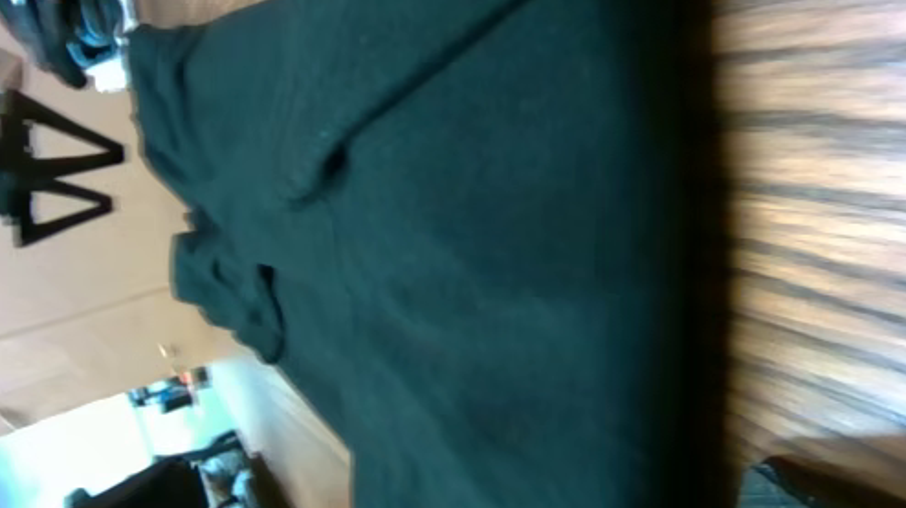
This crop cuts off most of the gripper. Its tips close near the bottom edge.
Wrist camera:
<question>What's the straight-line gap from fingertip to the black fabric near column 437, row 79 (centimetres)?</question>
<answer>Looks like 7.0 centimetres.</answer>
